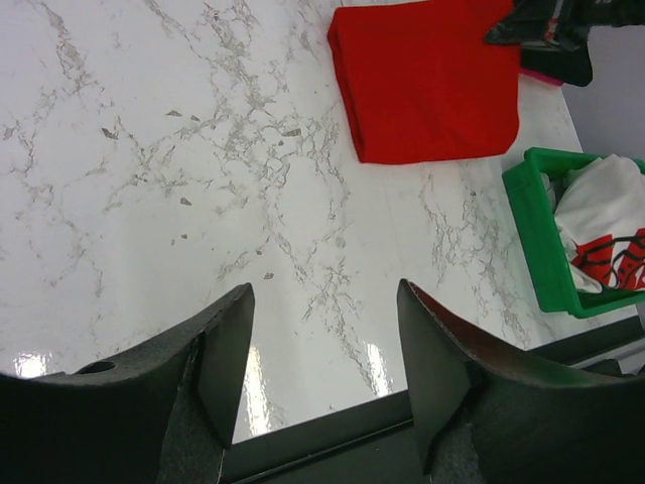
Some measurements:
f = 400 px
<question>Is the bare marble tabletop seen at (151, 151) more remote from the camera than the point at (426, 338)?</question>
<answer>Yes.</answer>
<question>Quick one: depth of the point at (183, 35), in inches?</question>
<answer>Approximately 16.2 in.</answer>
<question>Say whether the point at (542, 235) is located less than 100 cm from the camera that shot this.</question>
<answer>Yes.</answer>
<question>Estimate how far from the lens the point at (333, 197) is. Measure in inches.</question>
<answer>Approximately 17.6 in.</answer>
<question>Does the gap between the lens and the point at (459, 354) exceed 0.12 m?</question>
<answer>No.</answer>
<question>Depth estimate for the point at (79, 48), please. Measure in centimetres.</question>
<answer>Approximately 35.6 cm.</answer>
